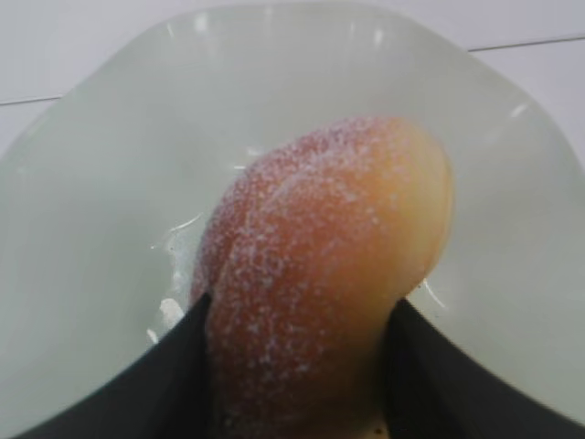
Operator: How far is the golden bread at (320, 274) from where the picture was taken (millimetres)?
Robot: 88mm
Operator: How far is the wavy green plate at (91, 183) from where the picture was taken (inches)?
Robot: 6.6in
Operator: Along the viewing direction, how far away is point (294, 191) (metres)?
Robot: 0.097m
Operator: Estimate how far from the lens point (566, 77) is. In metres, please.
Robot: 0.222m
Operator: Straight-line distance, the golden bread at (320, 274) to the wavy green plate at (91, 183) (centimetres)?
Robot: 11.5cm
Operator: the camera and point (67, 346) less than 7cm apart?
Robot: no
